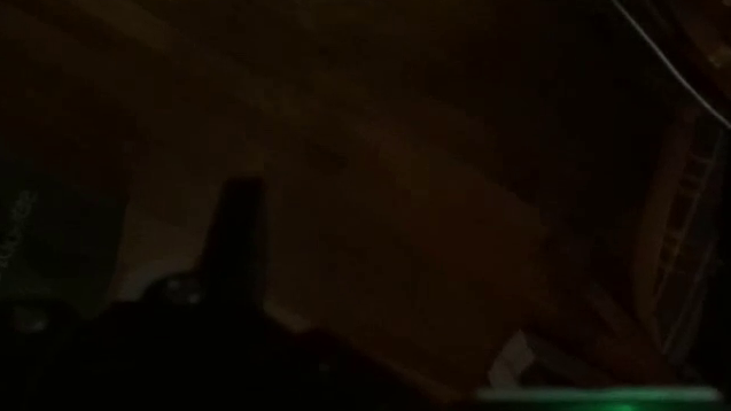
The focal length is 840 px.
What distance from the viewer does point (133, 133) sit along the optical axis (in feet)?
4.319

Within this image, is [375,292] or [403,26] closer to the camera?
[403,26]

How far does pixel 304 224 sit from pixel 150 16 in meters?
0.421

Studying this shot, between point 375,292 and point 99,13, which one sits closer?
point 99,13

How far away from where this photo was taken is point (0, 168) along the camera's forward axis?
1.268m

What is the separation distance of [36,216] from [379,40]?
586mm

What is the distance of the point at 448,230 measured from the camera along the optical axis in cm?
146.5

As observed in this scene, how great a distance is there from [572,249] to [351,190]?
418 millimetres

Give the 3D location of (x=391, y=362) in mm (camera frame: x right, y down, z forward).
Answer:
(47, 281, 1544)

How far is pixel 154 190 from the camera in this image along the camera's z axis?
1356mm

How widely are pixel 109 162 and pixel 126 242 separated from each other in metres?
0.140

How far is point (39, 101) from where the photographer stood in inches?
50.25

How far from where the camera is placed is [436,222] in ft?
4.775

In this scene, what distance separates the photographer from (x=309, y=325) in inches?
58.58

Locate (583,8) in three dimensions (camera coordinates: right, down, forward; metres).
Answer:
(0.355, -0.321, 1.362)

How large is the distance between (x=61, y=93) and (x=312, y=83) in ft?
1.274

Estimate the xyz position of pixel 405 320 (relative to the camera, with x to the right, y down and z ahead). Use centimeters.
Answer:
(7.1, 20.4, 151.6)

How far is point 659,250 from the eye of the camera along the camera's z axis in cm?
104.0

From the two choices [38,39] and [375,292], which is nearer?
[38,39]

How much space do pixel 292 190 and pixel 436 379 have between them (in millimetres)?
463

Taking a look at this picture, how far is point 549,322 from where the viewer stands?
1.566 meters
